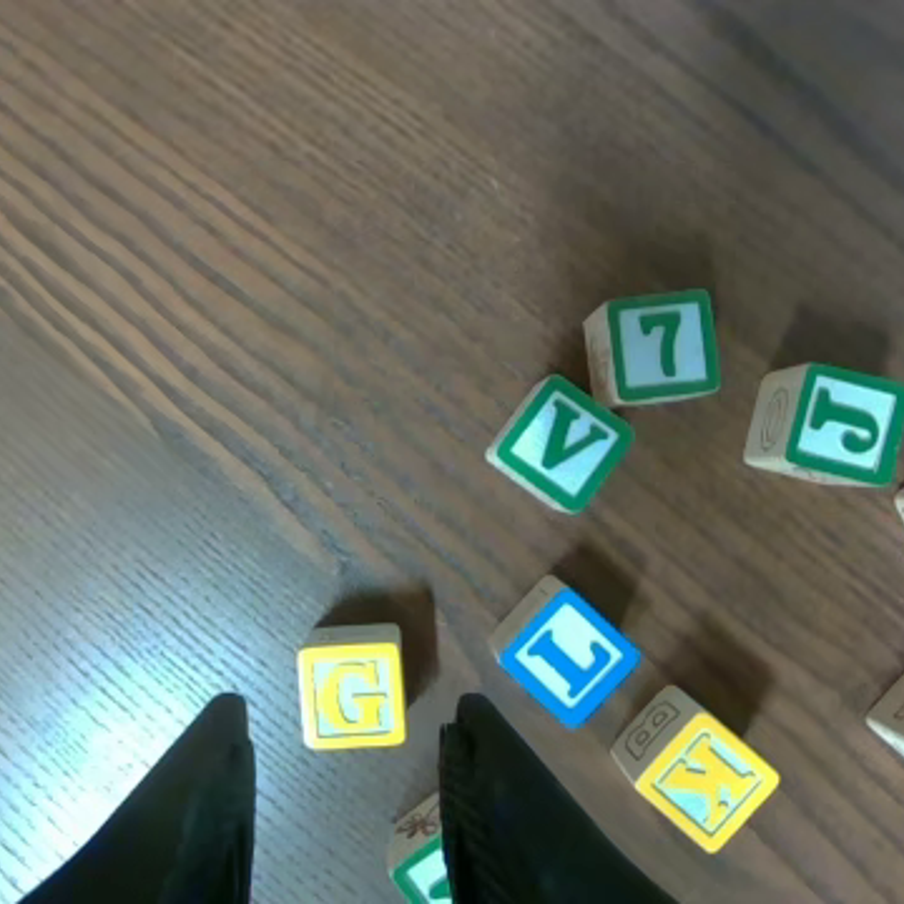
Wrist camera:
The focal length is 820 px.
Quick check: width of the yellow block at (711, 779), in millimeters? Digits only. 30
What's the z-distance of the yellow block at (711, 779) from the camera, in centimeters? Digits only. 23.1
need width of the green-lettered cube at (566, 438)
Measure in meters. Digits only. 0.032
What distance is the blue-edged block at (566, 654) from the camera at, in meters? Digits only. 0.235
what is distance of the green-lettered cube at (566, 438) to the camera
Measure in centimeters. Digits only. 23.6
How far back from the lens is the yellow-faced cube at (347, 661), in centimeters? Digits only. 24.0
